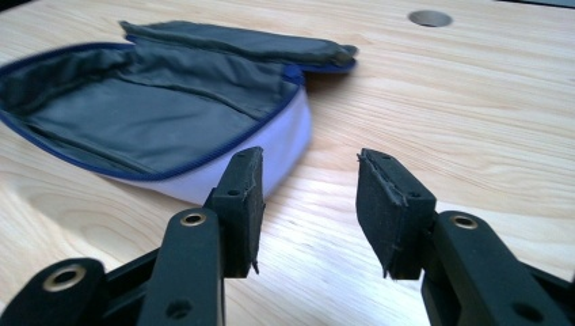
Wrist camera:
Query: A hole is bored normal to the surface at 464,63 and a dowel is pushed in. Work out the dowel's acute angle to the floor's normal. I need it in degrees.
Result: roughly 0 deg
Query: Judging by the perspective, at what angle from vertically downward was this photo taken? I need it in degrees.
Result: roughly 43 deg
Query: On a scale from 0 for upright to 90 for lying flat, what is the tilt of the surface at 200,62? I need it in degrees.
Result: roughly 37 deg
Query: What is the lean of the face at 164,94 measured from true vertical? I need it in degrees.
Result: roughly 86 deg
